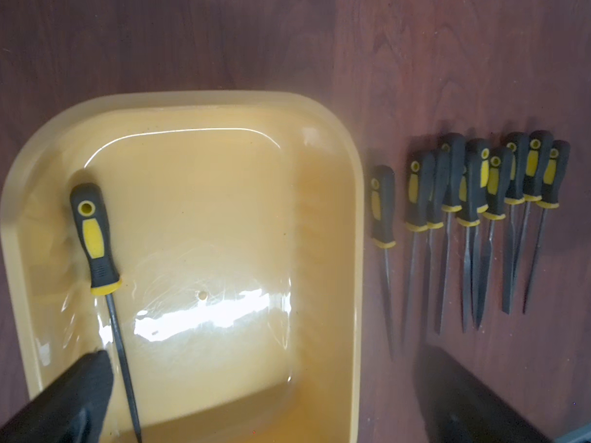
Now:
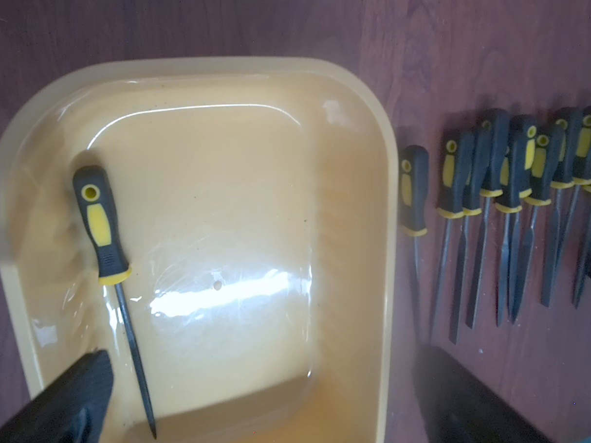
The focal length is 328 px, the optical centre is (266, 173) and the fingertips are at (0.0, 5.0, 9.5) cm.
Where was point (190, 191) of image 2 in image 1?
[179, 206]
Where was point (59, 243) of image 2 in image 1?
[55, 256]
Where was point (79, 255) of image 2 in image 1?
[73, 267]
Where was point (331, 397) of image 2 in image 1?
[310, 402]
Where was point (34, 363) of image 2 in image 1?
[35, 366]
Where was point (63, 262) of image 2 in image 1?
[58, 274]
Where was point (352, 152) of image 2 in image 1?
[327, 173]
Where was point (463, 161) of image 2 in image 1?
[426, 179]
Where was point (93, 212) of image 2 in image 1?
[88, 226]
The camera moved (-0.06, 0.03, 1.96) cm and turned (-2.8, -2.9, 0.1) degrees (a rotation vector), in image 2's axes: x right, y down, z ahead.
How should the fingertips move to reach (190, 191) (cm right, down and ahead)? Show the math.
Match in image 1: (179, 206)
Lens distortion: small
Corrected for the turn = (179, 206) rotated by (2.8, 2.9, -0.1) degrees = (197, 190)
Shift in x = 197 - 190 = 7 px, too small to triangulate
Estimated depth ≈ 19.3 cm
Right of the camera = (x - centre x) * depth / focal length = (190 - 266) * 19.3 / 328 = -4.5 cm
Down from the camera = (y - centre y) * depth / focal length = (191 - 173) * 19.3 / 328 = 1.1 cm
Offset = (right, down, depth) - fingertips = (-4.5, 1.1, 19.3) - (0.0, 5.0, 9.5) = (-4.5, -3.9, 9.8) cm
Between the fingers? no
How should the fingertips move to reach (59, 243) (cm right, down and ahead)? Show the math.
Match in image 1: (55, 256)
Lens distortion: small
Corrected for the turn = (55, 256) rotated by (2.8, 2.9, -0.1) degrees = (80, 237)
Shift in x = 80 - 59 = 21 px
Pixels from centre = 80 - 266 = -186 px
Depth = (focal length * move right - pixels from centre * move ahead) / shift = (328 * (-0.06) - (-186) * 1.96) / 21 = (-19.68 - (-364.56)) / 21 = 344.88 / 21 = 16.4 cm
Right of the camera ≈ -10.4 cm
Down from the camera ≈ 3.3 cm
Offset = (right, down, depth) - fingertips = (-10.4, 3.3, 16.4) - (0.0, 5.0, 9.5) = (-10.4, -1.7, 6.9) cm
Between the fingers? no
